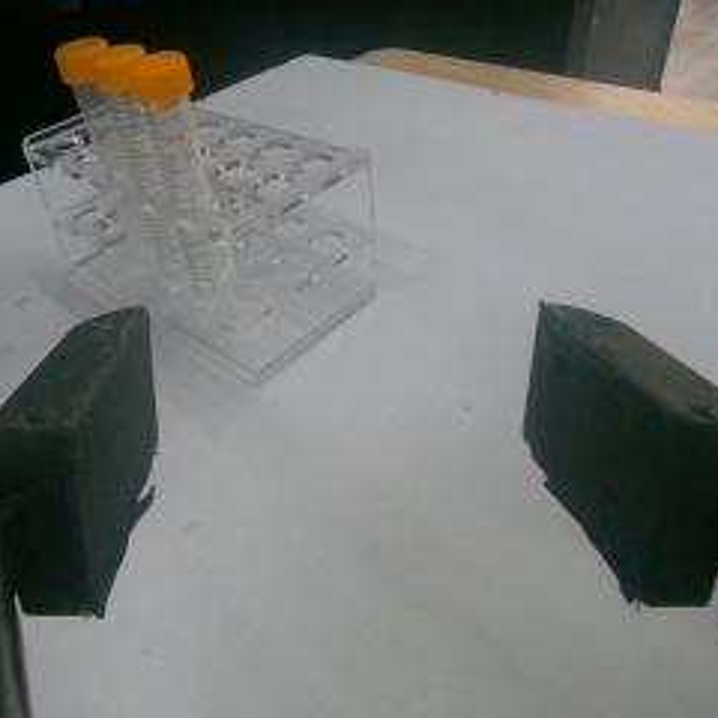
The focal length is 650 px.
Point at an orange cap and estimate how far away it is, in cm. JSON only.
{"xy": [163, 70], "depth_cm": 21.7}
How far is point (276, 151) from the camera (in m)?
0.287
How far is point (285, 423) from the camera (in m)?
0.257
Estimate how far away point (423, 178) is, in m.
0.395
